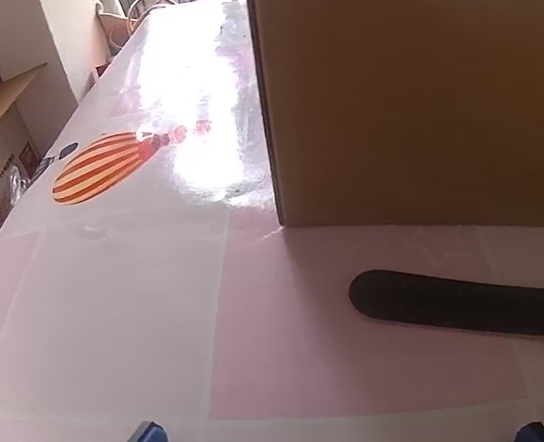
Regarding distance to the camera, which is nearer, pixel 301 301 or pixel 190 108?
pixel 301 301

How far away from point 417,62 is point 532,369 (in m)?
0.100

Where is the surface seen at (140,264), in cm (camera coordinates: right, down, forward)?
(-5.3, 1.6, 16.3)

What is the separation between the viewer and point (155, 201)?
19.0 centimetres

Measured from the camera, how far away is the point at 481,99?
113mm

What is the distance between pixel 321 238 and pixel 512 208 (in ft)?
0.248

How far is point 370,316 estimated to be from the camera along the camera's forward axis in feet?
0.425

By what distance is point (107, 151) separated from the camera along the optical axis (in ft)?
0.761

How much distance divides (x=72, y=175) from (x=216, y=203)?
102mm

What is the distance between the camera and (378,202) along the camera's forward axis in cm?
15.0

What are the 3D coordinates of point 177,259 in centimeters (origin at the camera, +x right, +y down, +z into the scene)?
(-3.7, 1.4, 16.2)

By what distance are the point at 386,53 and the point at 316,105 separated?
0.087ft

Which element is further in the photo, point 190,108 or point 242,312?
point 190,108

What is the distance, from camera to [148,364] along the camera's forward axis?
13.0cm

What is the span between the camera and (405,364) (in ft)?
0.384

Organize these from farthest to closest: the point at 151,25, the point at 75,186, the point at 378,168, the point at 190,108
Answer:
the point at 151,25, the point at 190,108, the point at 75,186, the point at 378,168

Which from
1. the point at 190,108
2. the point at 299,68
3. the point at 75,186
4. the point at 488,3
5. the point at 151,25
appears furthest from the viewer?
the point at 151,25

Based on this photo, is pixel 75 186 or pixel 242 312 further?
pixel 75 186

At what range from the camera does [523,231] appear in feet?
0.487

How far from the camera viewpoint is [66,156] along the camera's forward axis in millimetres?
241

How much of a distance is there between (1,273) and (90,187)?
2.52 inches

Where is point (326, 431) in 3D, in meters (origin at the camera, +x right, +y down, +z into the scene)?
(0.014, 0.058, 0.106)

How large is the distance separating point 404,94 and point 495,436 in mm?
103
